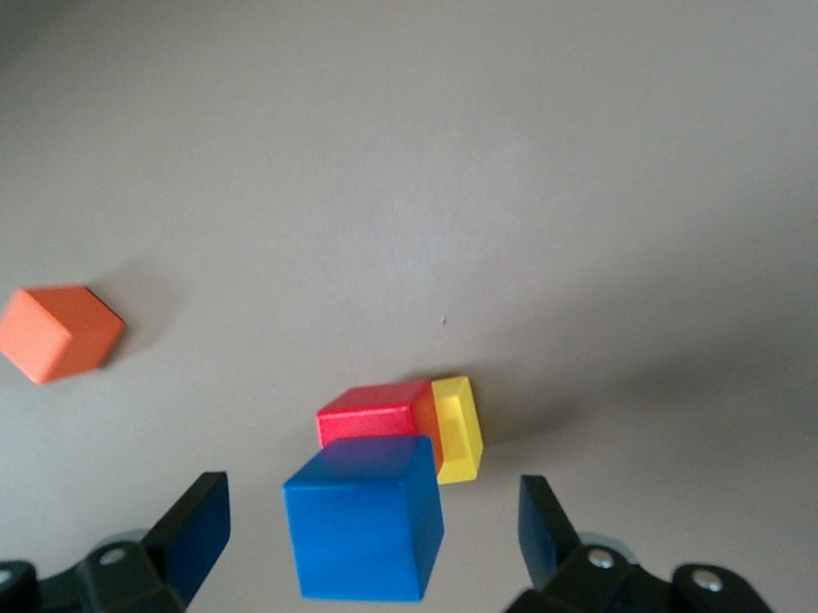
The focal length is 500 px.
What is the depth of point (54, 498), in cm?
41.2
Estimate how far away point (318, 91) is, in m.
0.324
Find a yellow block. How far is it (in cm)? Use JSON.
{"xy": [462, 437], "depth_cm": 27.4}
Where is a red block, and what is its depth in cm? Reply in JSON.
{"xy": [393, 409], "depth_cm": 22.9}
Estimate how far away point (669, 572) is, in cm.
30.5
